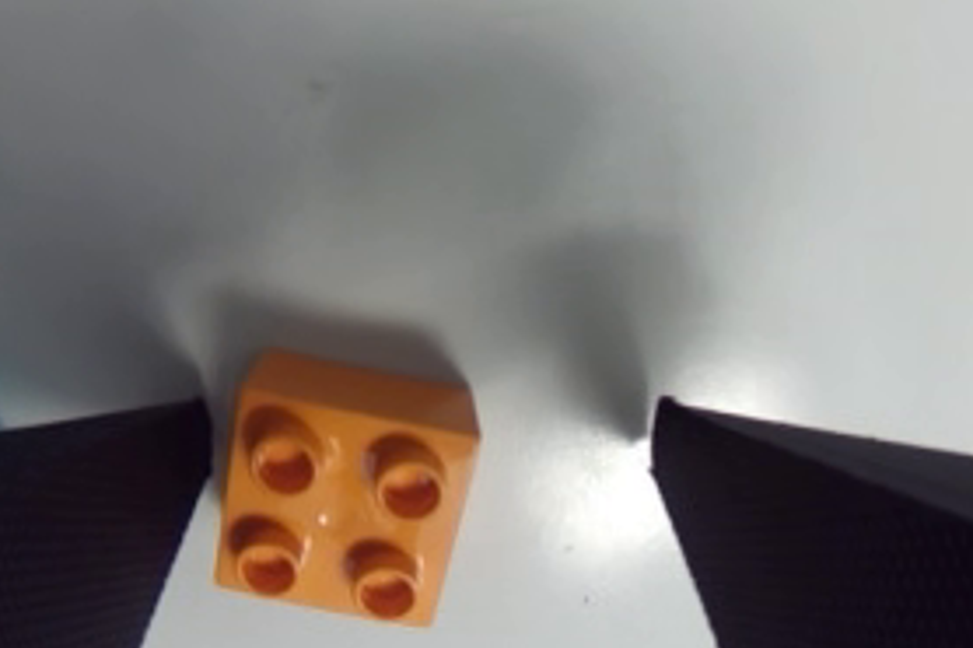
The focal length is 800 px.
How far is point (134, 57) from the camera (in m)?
0.11
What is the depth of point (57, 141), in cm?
11.1
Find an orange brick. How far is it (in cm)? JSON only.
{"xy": [351, 436], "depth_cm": 9.8}
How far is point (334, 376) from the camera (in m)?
0.11
